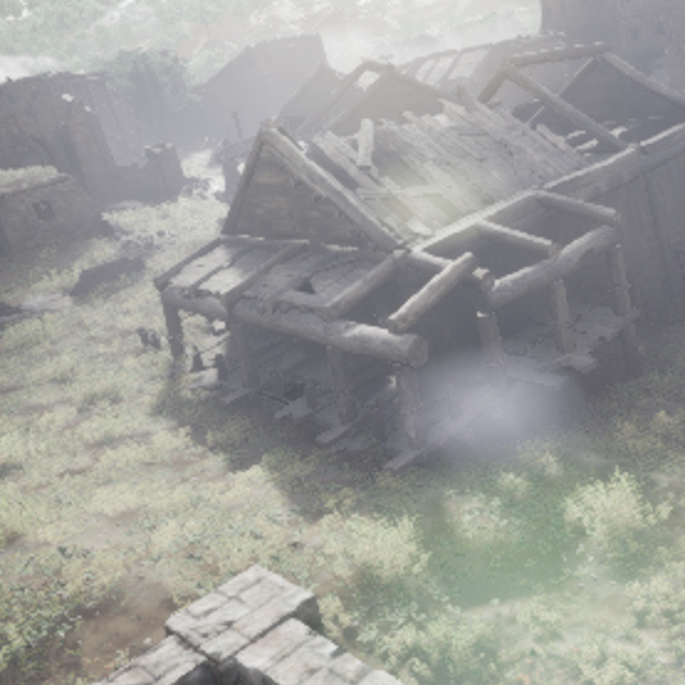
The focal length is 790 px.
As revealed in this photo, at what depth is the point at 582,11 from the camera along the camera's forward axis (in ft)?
184

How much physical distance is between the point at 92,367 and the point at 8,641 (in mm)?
13852

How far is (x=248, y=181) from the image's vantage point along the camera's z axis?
893 inches

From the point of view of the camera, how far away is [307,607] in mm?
9549

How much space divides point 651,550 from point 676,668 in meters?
2.61

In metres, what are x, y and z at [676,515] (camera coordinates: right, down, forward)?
(5.96, 3.05, 13.52)

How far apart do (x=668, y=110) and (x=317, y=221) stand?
1399 cm

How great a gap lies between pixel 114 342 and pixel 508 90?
121 feet

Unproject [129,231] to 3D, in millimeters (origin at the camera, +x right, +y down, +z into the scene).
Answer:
(-9130, -5081, 36687)

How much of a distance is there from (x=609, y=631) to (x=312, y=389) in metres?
9.58

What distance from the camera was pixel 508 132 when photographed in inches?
890

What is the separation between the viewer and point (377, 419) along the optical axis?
16941mm

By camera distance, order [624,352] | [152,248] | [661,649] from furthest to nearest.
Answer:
[152,248] > [624,352] > [661,649]

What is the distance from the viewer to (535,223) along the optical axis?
1998 centimetres

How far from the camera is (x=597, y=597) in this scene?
39.9 feet

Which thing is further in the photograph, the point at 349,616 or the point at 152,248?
the point at 152,248

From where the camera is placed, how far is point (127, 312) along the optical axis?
2980 cm

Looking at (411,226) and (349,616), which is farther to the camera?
(411,226)

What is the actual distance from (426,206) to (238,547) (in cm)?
1003

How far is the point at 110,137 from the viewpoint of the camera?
70.6 meters

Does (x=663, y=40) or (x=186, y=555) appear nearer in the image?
(x=186, y=555)

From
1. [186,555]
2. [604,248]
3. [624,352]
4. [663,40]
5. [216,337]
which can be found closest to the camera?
[186,555]

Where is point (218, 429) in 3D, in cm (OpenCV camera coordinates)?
(-289, 207, 2046)
